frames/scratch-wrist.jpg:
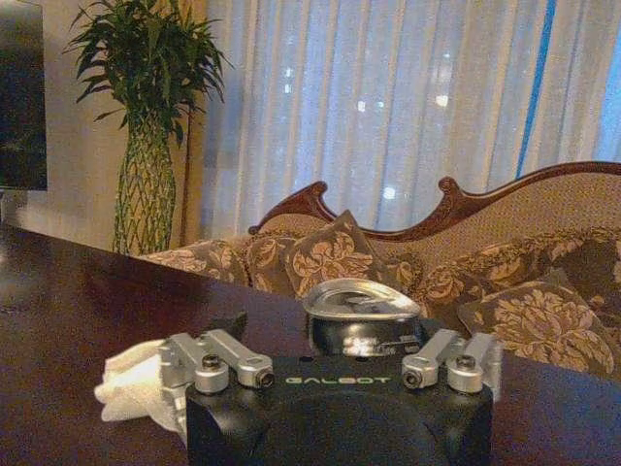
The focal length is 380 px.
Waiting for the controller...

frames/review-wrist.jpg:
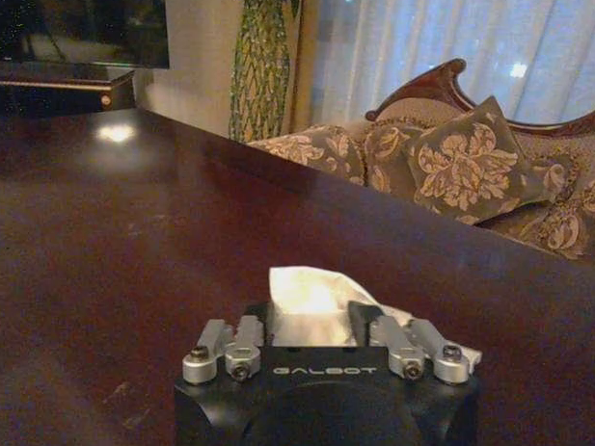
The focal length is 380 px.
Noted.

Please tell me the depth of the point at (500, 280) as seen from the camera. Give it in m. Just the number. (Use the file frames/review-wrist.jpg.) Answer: 0.29
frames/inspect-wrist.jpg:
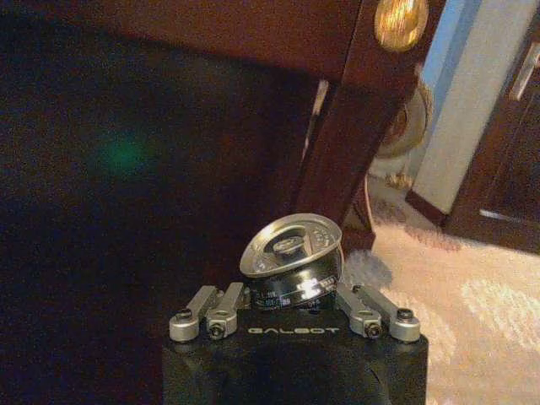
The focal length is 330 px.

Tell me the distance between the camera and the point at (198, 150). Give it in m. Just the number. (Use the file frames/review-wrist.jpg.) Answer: 0.51
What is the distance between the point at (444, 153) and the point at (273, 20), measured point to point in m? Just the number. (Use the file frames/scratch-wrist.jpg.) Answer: 1.39
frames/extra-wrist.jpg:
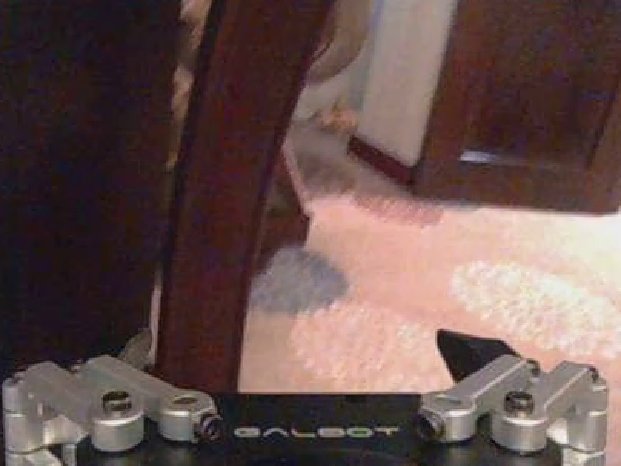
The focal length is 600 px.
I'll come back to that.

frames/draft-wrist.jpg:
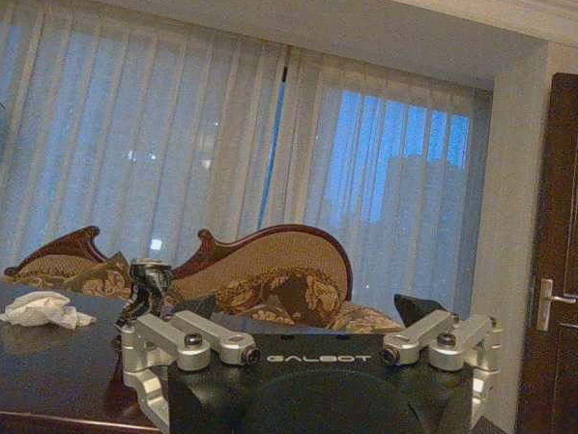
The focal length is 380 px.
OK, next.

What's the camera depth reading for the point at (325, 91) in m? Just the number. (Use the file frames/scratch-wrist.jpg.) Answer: 2.38
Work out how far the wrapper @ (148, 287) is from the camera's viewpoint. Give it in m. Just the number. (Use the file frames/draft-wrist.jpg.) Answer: 0.48
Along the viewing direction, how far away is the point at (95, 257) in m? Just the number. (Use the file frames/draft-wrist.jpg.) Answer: 1.89
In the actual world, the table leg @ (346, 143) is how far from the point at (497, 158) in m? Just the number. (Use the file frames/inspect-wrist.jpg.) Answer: 1.79
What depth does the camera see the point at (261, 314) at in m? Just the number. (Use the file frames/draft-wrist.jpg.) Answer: 1.61
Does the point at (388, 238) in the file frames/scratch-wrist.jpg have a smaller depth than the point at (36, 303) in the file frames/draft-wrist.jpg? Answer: no
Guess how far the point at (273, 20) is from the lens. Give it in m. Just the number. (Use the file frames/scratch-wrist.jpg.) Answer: 2.43
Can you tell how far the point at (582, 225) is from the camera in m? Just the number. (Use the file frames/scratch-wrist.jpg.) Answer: 1.31
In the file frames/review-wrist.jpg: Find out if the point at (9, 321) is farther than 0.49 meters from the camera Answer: no
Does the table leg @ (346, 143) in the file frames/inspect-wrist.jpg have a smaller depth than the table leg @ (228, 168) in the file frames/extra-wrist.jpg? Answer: yes
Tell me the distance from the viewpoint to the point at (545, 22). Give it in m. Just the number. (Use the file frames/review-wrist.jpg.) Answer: 1.81
